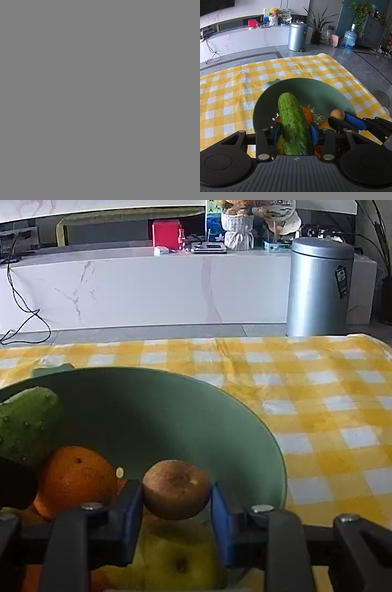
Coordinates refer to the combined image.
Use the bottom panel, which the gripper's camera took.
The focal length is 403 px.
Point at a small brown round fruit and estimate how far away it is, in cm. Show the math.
Position in the image: (176, 489)
Edges: (177, 460), (177, 520)
Size in pixels = 520 - 460 = 60 px
Real size ≈ 2.2 cm
Distance from the camera = focal length × real size / size in pixels = 403 × 2.2 / 60 = 14.8 cm
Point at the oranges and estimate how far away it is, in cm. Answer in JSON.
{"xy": [77, 476], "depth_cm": 19.6}
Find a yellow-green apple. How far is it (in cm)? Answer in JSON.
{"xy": [179, 562], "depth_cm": 15.6}
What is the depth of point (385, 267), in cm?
173.4
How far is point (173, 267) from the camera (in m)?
1.61
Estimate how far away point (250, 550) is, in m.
0.09
